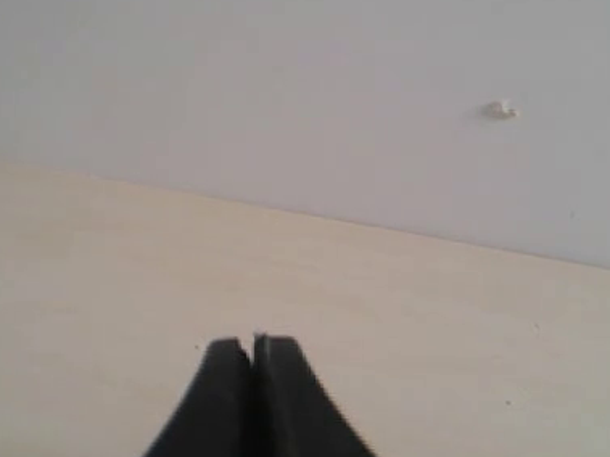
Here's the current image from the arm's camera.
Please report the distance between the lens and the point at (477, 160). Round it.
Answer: 68 cm
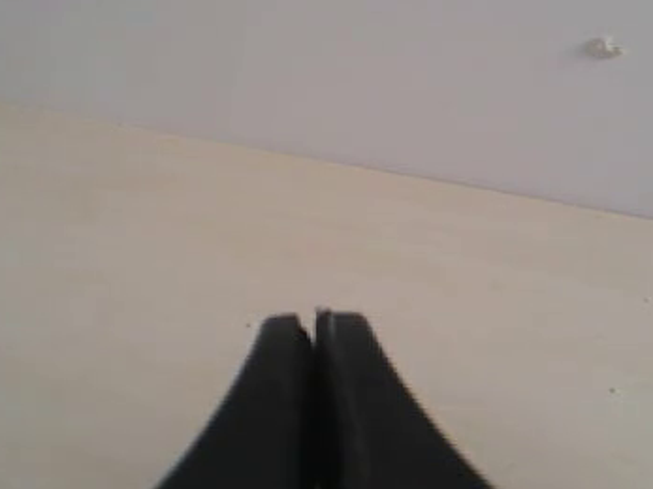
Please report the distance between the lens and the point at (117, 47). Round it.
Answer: 67 cm
